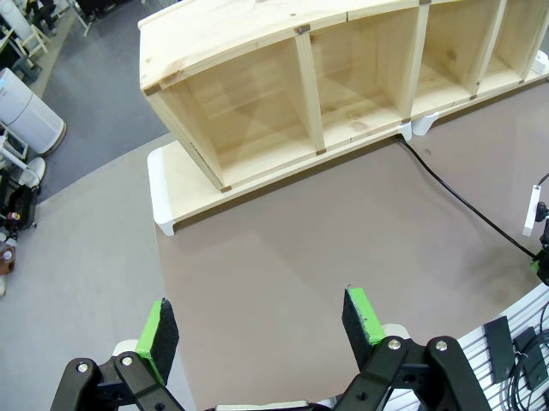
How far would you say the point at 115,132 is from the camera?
78.75 inches

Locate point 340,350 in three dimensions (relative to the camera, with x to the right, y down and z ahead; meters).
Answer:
(0.113, 0.238, 0.481)

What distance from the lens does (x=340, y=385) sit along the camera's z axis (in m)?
0.457

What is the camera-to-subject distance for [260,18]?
0.347 meters

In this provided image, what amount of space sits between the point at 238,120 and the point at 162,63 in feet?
0.960

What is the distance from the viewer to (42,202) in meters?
1.908

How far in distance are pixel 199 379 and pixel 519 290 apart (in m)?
0.624

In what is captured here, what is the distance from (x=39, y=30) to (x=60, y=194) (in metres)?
3.407

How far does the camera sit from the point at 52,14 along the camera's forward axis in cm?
348.9

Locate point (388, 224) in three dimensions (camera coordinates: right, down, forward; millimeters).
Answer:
(211, 27, 551)

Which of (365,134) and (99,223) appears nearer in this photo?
(365,134)

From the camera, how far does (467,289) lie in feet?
1.541

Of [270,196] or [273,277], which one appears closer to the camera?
[273,277]

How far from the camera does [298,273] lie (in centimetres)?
55.2

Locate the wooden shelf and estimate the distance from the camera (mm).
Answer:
(241,35), 337 mm

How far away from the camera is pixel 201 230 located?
628mm

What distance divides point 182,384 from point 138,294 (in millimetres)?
518

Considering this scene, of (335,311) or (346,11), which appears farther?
(335,311)
